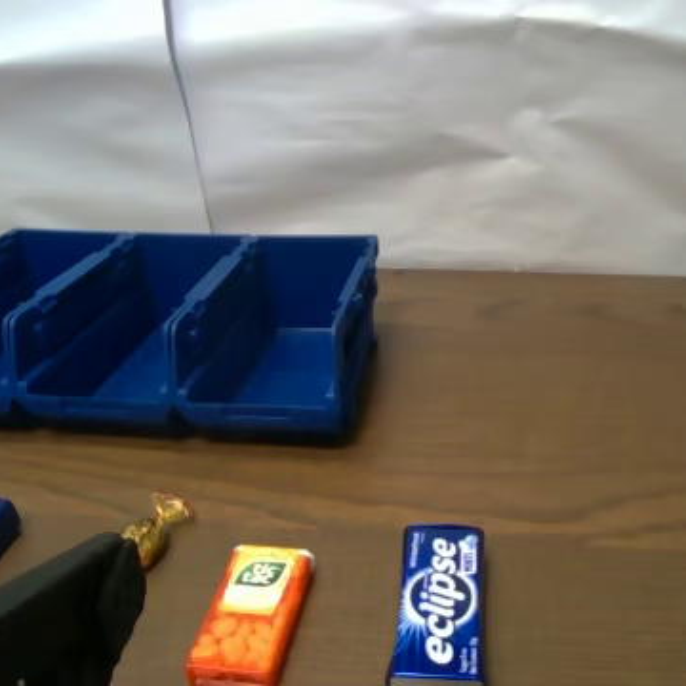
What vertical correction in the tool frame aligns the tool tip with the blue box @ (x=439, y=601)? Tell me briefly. Move 14.5 cm down.
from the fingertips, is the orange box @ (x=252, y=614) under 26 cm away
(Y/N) Y
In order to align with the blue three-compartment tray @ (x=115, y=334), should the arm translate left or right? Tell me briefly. Left.
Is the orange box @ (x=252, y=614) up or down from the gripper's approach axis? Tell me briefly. Move down.
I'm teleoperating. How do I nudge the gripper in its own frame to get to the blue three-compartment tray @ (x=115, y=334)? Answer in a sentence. The gripper should go 24.4 cm left, 13.6 cm down and 33.4 cm forward.
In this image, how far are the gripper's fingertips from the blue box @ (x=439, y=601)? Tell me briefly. Distance is 18.1 cm.
